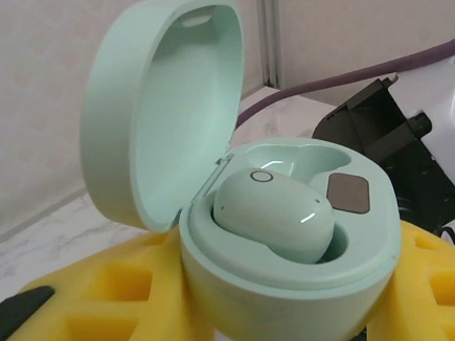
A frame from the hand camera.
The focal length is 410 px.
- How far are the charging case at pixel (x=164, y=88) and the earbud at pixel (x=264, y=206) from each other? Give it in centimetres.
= 3.4
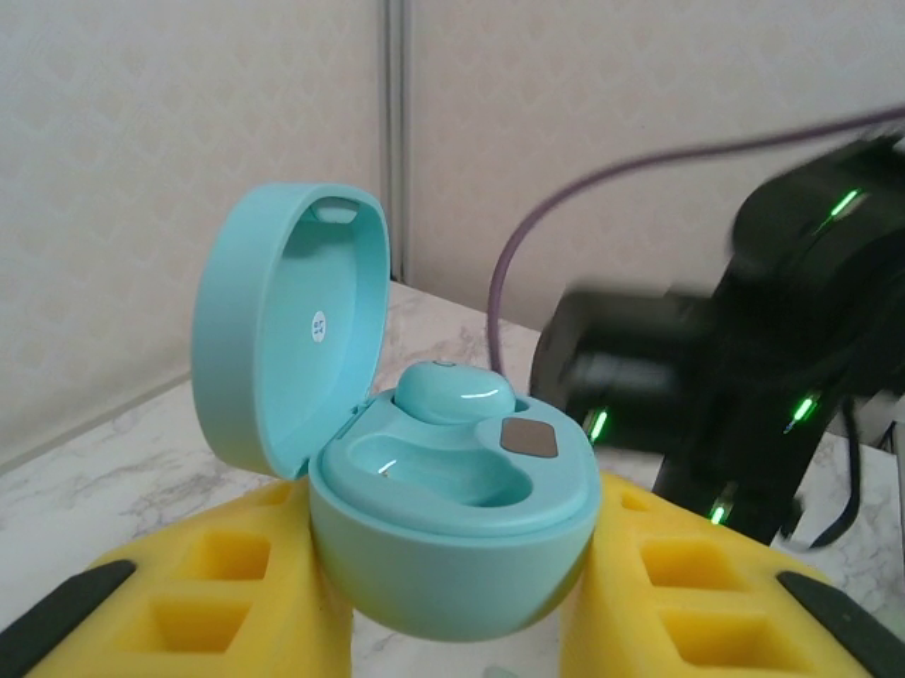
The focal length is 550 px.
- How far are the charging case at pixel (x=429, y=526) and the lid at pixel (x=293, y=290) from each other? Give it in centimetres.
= 4.4
